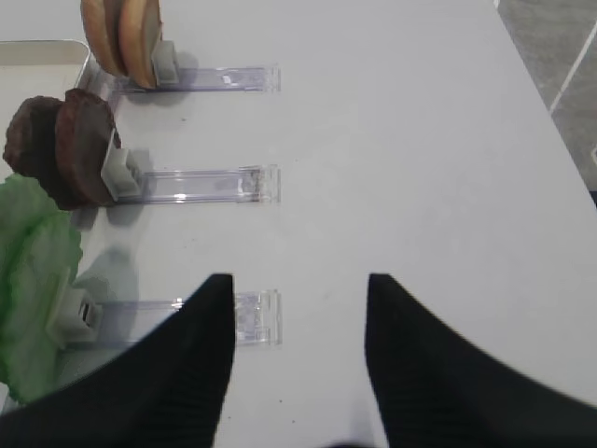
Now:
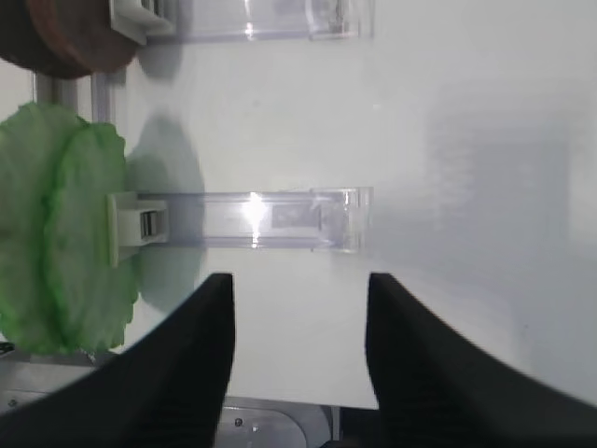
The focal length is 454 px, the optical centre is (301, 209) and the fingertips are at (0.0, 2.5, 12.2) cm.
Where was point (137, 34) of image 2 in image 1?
[113, 190]
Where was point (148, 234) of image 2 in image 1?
[83, 320]
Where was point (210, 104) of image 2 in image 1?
[157, 241]
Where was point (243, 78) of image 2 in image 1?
[186, 225]
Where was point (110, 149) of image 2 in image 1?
[73, 241]
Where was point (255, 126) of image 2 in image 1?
[190, 255]
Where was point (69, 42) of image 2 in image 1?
[75, 161]
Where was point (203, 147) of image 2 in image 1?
[145, 270]
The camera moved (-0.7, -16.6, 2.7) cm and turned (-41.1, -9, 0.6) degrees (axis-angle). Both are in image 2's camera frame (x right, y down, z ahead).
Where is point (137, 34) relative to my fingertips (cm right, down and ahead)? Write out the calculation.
Match in image 1: (113, 190)
Lens distortion: small
Without the rotation = (113, 190) rotated by (41.1, 9, -0.6) degrees = (142, -204)
Shift in y = -204 - 34 = -238 px
Pixels from centre = -204 - 209 = -413 px
Depth = (focal length · move down - pixels from centre · move ahead) / shift = (454 · (-16.6) - (-413) · 2.7) / (-238) = (-7536.4 - (-1115.1)) / (-238) = -6421.3 / (-238) = 27.0 cm
Right of the camera ≈ -9.6 cm
Down from the camera ≈ -10.3 cm
From the fingertips = (right, down, depth) - fingertips = (-9.6, -10.3, 27.0) - (0.0, 2.5, 12.2) = (-9.6, -12.8, 14.8) cm
Between the fingers? no
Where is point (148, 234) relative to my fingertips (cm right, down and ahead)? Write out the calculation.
Match in image 1: (83, 320)
Lens distortion: small
Without the rotation = (83, 320) rotated by (41.1, 9, -0.6) degrees = (152, -21)
Shift in y = -21 - 234 = -255 px
Pixels from centre = -21 - 209 = -230 px
Depth = (focal length · move down - pixels from centre · move ahead) / shift = (454 · (-16.6) - (-230) · 2.7) / (-255) = (-7536.4 - (-621)) / (-255) = -6915.4 / (-255) = 27.1 cm
Right of the camera = (x - centre x) · depth / focal length = (148 - 301) · 27.1 / 454 = -9.1 cm
Down from the camera = (y - centre y) · depth / focal length = (234 - 209) · 27.1 / 454 = 1.5 cm
From the fingertips = (right, down, depth) - fingertips = (-9.1, 1.5, 27.1) - (0.0, 2.5, 12.2) = (-9.1, -1.0, 14.9) cm
Between the fingers? no
